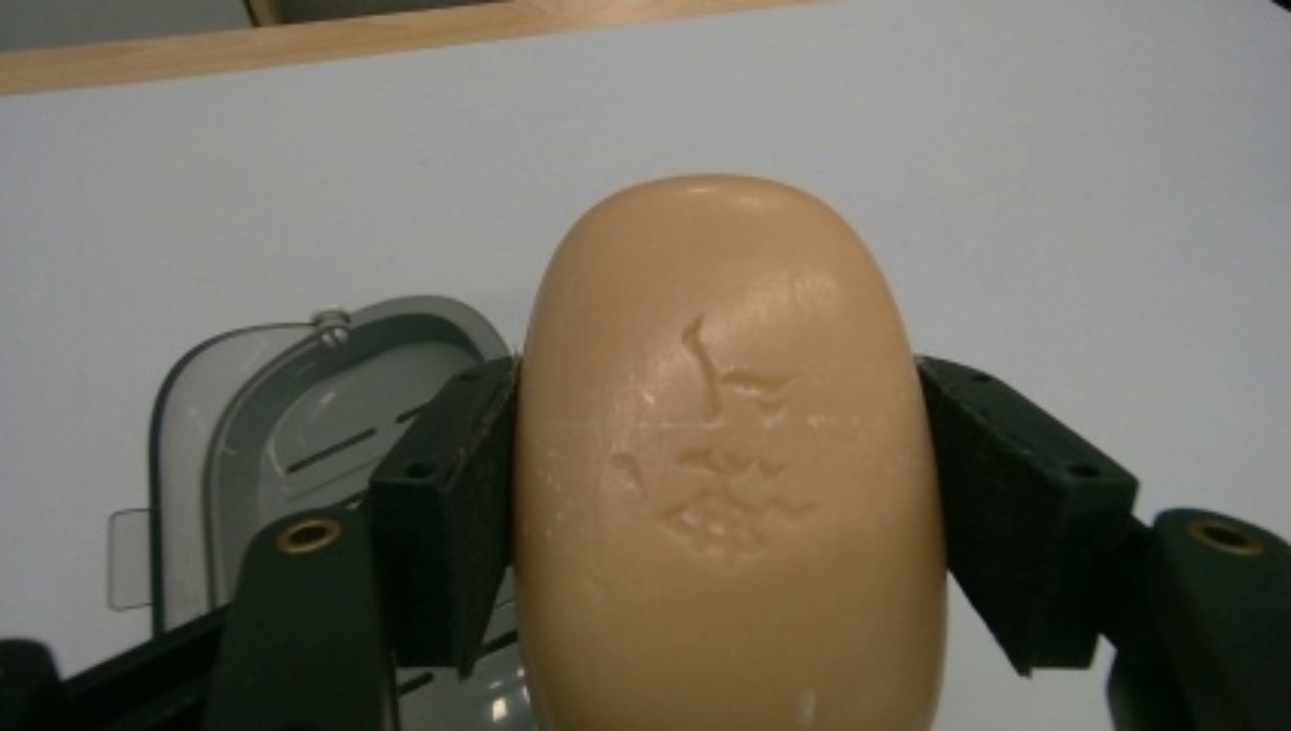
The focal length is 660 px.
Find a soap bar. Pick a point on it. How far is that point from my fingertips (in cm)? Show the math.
Where the fingertips would meet: at (702, 409), depth: about 11.4 cm
Soap bar: at (732, 555), depth: about 7.1 cm
Ahead = object depth - fingertip depth = 7.1 - 11.4 = -4.3 cm
Right of the fingertips: about 0.0 cm
Down from the fingertips: about 1.3 cm
Total distance = sqrt(ahead^2 + right^2 + down^2) = sqrt((-4.3)^2 + 0.0^2 + 1.3^2) = 4.5 cm
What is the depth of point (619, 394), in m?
0.078
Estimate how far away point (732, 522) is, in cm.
7.2
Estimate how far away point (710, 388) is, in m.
0.077
